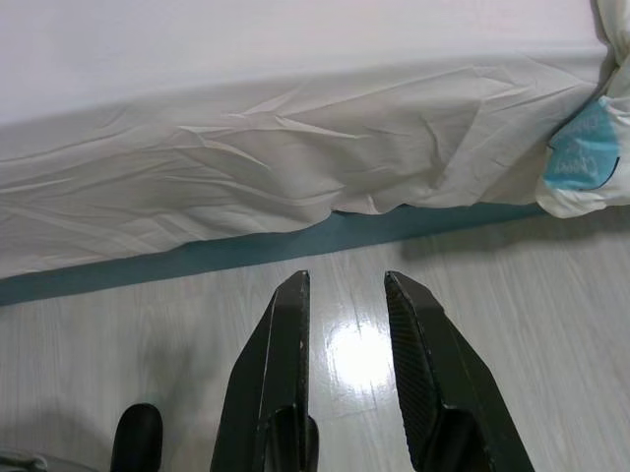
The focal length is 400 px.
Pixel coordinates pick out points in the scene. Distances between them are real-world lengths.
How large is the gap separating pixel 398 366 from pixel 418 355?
19 mm

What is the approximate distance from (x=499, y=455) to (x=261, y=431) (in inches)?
1.48

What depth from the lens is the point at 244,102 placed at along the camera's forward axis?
0.31 m

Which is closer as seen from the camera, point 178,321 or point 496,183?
point 496,183

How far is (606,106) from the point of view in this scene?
35.7 cm

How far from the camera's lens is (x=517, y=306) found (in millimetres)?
723

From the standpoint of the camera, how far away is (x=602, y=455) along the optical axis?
0.65 meters

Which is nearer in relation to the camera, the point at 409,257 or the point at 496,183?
the point at 496,183

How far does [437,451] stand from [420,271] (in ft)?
2.23

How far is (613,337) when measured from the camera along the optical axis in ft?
2.34

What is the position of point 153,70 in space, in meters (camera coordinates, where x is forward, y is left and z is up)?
(0.302, 0.126, 0.121)

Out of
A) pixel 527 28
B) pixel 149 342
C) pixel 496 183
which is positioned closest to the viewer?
pixel 527 28

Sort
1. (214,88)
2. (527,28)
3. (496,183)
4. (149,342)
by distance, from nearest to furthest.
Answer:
(214,88), (527,28), (496,183), (149,342)

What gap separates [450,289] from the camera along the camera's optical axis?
2.378ft

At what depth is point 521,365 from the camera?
2.258ft

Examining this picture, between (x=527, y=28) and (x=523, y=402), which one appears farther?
(x=523, y=402)

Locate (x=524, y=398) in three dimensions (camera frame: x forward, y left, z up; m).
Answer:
(0.670, -0.345, -0.285)

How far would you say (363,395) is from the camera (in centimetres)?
65.8

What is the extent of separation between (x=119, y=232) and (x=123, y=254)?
0.173ft

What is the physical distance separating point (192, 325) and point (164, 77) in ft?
1.57

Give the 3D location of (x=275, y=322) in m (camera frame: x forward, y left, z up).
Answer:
(0.084, 0.009, -0.019)

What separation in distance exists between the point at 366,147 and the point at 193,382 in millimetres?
494

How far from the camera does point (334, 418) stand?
0.65 m
